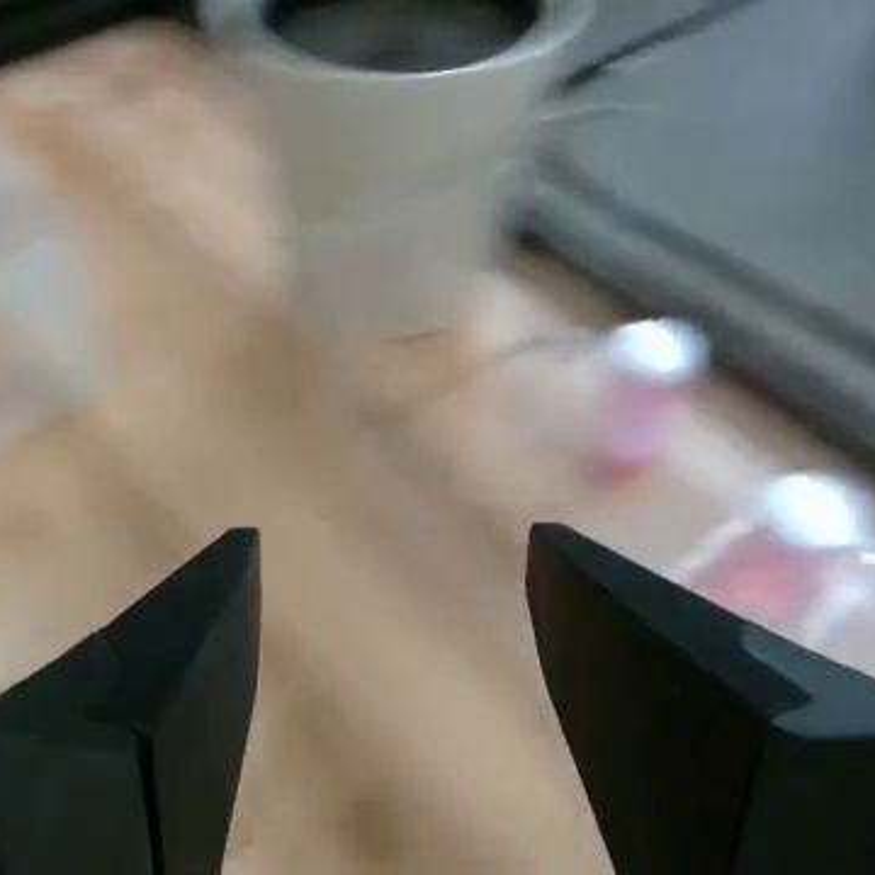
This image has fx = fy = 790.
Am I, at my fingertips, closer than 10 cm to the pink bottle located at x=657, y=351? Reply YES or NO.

NO.

